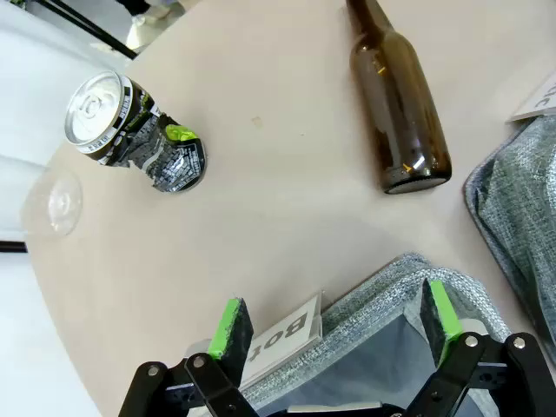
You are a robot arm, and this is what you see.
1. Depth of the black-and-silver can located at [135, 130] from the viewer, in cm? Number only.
18.9
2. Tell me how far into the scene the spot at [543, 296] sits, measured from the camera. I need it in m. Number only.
0.147
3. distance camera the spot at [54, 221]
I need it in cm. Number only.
34.4
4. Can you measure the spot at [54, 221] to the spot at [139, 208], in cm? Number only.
16.2
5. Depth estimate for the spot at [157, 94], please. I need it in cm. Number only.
31.2
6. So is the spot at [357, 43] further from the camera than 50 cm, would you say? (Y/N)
N
